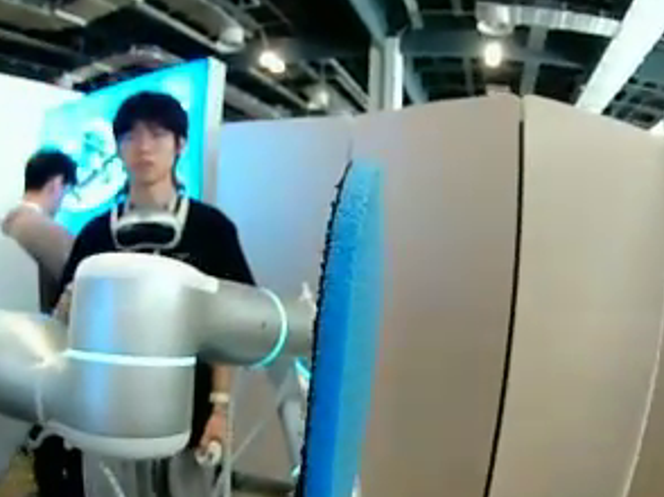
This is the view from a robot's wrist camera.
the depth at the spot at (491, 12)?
472 centimeters.
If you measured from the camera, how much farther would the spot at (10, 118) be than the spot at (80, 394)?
230 centimeters.
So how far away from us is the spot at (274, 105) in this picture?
680 centimeters.
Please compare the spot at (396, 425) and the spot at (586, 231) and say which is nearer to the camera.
The spot at (586, 231).
